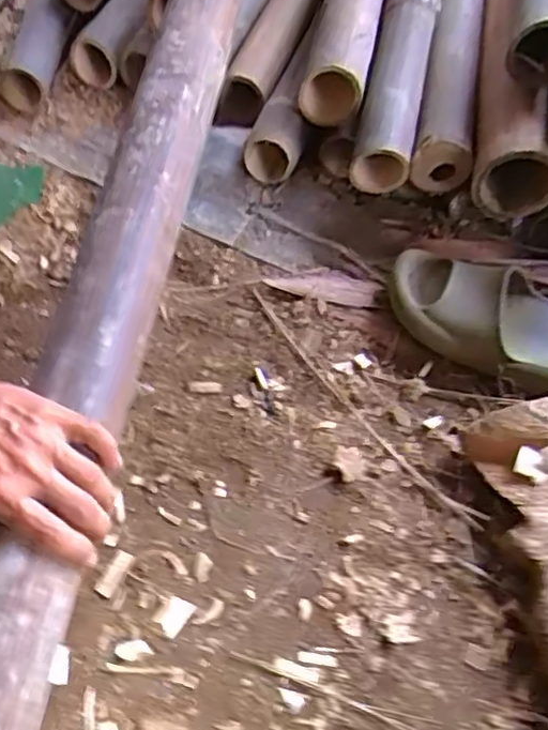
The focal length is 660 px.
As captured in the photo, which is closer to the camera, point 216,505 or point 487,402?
point 216,505

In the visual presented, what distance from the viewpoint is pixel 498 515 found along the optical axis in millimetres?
610

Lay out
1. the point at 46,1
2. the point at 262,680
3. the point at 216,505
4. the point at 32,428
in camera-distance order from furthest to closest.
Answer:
the point at 46,1 > the point at 216,505 > the point at 262,680 > the point at 32,428

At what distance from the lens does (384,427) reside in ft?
2.200

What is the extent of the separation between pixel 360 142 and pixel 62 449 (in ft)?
1.577

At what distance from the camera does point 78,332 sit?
47.3 centimetres

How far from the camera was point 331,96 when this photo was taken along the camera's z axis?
2.542 ft

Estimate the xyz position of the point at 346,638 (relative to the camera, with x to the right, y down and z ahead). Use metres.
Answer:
(0.061, 0.228, 0.534)

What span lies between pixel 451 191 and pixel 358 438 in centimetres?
29.6

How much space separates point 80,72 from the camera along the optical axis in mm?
903

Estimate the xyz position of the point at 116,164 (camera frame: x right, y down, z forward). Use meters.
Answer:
(-0.130, -0.159, 0.558)

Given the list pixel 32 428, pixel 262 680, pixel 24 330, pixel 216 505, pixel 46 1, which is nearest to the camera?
pixel 32 428

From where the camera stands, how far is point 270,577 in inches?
21.92

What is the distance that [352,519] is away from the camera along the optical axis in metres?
0.603

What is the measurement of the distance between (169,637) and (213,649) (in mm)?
38

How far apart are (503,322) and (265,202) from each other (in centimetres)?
29.7

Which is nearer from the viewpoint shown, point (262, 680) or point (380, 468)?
point (262, 680)

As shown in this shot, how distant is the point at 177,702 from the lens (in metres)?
0.480

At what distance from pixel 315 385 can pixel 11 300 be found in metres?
0.335

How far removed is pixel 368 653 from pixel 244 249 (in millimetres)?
452

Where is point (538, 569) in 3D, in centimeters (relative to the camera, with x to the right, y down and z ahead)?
(21.5, 17.0, 55.5)

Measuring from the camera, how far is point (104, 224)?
529 mm
